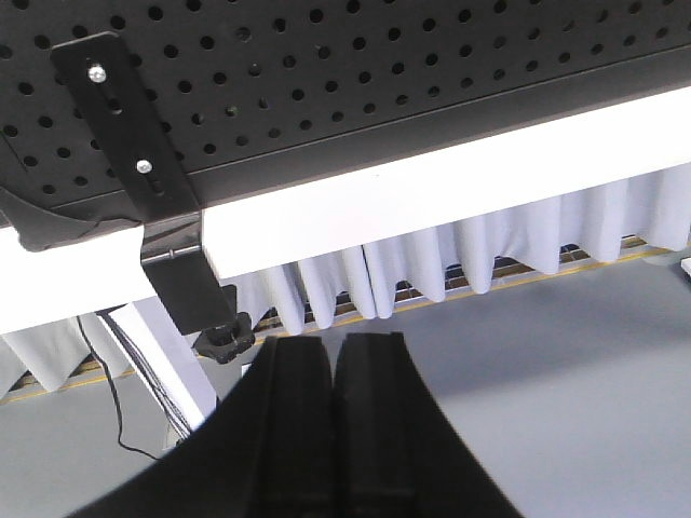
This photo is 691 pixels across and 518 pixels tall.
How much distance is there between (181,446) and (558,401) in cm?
115.6

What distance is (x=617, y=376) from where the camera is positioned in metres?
1.10

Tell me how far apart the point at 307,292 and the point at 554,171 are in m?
1.02

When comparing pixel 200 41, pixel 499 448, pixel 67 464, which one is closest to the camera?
pixel 200 41

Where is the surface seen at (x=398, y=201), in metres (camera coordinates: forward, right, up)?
(0.270, 0.033, 0.018)

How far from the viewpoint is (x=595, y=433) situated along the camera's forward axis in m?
1.02

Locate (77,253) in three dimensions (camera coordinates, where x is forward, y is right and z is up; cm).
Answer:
(28.3, -13.6, -0.9)

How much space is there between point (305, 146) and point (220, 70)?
57 mm

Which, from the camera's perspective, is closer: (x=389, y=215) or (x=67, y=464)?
(x=389, y=215)

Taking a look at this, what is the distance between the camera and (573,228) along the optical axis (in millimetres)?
1319

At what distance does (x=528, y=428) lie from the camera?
1.05 metres

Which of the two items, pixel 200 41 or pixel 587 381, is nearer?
pixel 200 41

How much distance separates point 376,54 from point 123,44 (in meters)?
0.11

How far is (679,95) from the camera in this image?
0.28 meters

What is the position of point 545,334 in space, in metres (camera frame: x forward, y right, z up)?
(1.217, 0.482, -0.224)

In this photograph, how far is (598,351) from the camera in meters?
1.16

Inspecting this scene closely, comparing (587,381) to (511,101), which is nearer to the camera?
(511,101)

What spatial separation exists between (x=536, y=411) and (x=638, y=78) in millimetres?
937

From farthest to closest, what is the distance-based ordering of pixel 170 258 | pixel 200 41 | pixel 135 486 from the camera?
pixel 170 258 → pixel 200 41 → pixel 135 486

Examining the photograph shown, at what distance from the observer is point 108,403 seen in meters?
1.30

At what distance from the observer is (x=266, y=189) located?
0.29m

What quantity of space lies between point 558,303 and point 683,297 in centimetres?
26.7

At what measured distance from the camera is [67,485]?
1.15 metres
